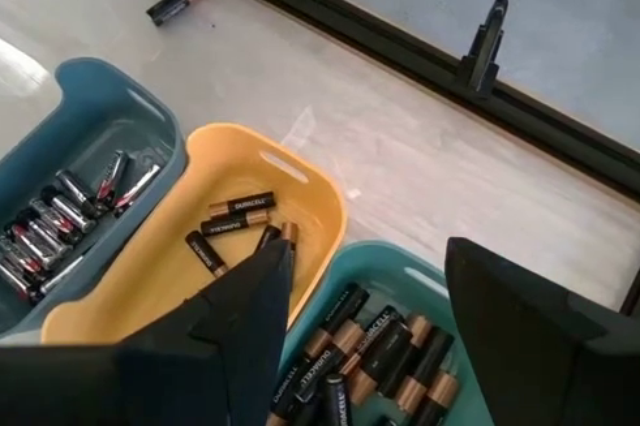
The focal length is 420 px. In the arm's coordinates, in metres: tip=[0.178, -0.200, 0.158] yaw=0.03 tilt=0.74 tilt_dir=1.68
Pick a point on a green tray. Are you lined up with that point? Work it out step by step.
Green tray: pixel (471, 400)
Going straight down, the gripper lands at: (365, 315)
Gap right in the picture ≈ 0.058 m
Gap up in the picture ≈ -0.046 m
Picture right, in the arm's axes = (cos(yaw), sin(yaw)) = (cos(0.03), sin(0.03)) = (1.000, 0.030)
Picture up, in the arm's axes = (-sin(yaw), cos(yaw)) = (-0.030, 1.000)
Move = gap right * picture right + gap up * picture up = 0.058 * (1.000, 0.030) + (-0.046) * (-0.030, 1.000) = (0.059, -0.044) m
Goal = tip + move = (0.178, -0.200) + (0.059, -0.044) = (0.237, -0.244) m
Distance to move = sqrt(0.059^2 + (-0.044)^2) = 0.074 m
Lined up (within 0.02 m)? 0.074 >= 0.02, so no
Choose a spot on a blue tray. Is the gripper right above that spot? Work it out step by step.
Blue tray: pixel (85, 89)
Going straight down, the gripper lands at: (365, 315)
Gap right in the picture ≈ -0.176 m
Gap up in the picture ≈ 0.135 m
Picture right, in the arm's axes = (cos(yaw), sin(yaw)) = (cos(0.03), sin(0.03)) = (1.000, 0.030)
Picture up, in the arm's axes = (-sin(yaw), cos(yaw)) = (-0.030, 1.000)
Move = gap right * picture right + gap up * picture up = -0.176 * (1.000, 0.030) + 0.135 * (-0.030, 1.000) = (-0.180, 0.130) m
Goal = tip + move = (0.178, -0.200) + (-0.180, 0.130) = (-0.002, -0.070) m
Distance to move = sqrt((-0.180)^2 + 0.130^2) = 0.222 m
Lined up (within 0.02 m)? 0.222 >= 0.02, so no
